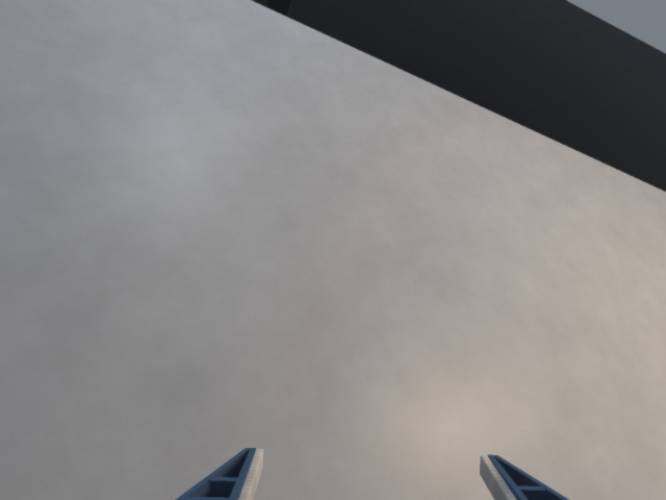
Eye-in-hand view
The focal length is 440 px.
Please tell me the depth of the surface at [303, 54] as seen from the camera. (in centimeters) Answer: Around 65.2 cm
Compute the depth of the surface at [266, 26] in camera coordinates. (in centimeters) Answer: Around 65.7 cm
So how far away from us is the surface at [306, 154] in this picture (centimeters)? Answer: Around 54.4 cm
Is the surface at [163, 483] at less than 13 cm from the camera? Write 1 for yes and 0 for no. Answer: 0
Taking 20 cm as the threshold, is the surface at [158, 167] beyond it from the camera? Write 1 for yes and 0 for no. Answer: 1
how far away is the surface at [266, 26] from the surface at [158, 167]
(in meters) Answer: Around 0.327 m
